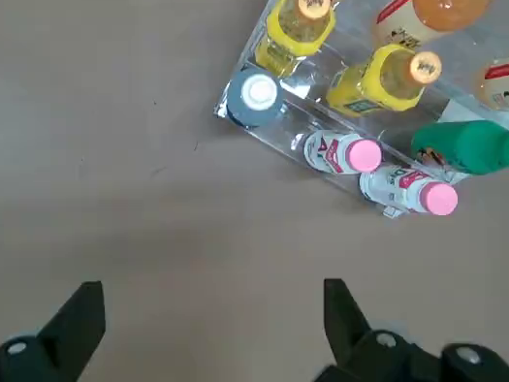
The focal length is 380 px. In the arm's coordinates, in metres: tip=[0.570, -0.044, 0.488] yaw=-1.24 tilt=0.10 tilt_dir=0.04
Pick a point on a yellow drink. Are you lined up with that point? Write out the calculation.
Yellow drink: at (300, 28)
Going straight down, the gripper lands at: (226, 177)
Offset right in the image ≈ 0.072 m
Offset up in the image ≈ 0.163 m
Image right, in the arm's axes = (cos(yaw), sin(yaw)) = (cos(-1.24), sin(-1.24)) = (0.325, -0.946)
Image up, in the arm's axes = (-sin(yaw), cos(yaw)) = (0.946, 0.325)
Move = offset right × image right + offset up × image up = 0.072 × (0.325, -0.946) + 0.163 × (0.946, 0.325) = (0.178, -0.015) m
Target = tip + move = (0.570, -0.044) + (0.178, -0.015) = (0.748, -0.059) m
Length of the move = √(0.178² + (-0.015)²) = 0.179 m
Lined up (within 0.02 m)? 0.179 ≥ 0.02, so no
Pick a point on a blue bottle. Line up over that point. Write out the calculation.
Blue bottle: at (254, 95)
Going straight down, the gripper lands at: (226, 177)
Offset right in the image ≈ 0.034 m
Offset up in the image ≈ 0.110 m
Image right, in the arm's axes = (cos(yaw), sin(yaw)) = (cos(-1.24), sin(-1.24)) = (0.325, -0.946)
Image up, in the arm's axes = (-sin(yaw), cos(yaw)) = (0.946, 0.325)
Move = offset right × image right + offset up × image up = 0.034 × (0.325, -0.946) + 0.110 × (0.946, 0.325) = (0.115, 0.004) m
Target = tip + move = (0.570, -0.044) + (0.115, 0.004) = (0.685, -0.040) m
Length of the move = √(0.115² + 0.004²) = 0.115 m
Lined up before moving (within 0.02 m)? 0.115 ≥ 0.02, so no
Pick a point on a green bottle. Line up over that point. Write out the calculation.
Green bottle: at (469, 147)
Going straight down, the gripper lands at: (226, 177)
Offset right in the image ≈ 0.281 m
Offset up in the image ≈ 0.051 m
Image right, in the arm's axes = (cos(yaw), sin(yaw)) = (cos(-1.24), sin(-1.24)) = (0.325, -0.946)
Image up, in the arm's axes = (-sin(yaw), cos(yaw)) = (0.946, 0.325)
Move = offset right × image right + offset up × image up = 0.281 × (0.325, -0.946) + 0.051 × (0.946, 0.325) = (0.140, -0.249) m
Target = tip + move = (0.570, -0.044) + (0.140, -0.249) = (0.710, -0.293) m
Length of the move = √(0.140² + (-0.249)²) = 0.286 m
Lined up before moving (within 0.02 m)? 0.286 ≥ 0.02, so no
